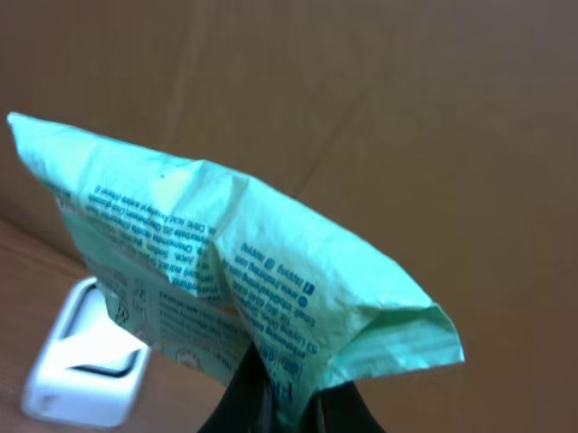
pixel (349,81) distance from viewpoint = 29.6 cm
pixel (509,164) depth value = 28.9 cm
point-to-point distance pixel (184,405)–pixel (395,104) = 38.2 cm
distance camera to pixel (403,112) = 29.5 cm
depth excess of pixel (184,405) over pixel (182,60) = 10.1 cm
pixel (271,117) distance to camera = 33.3 cm
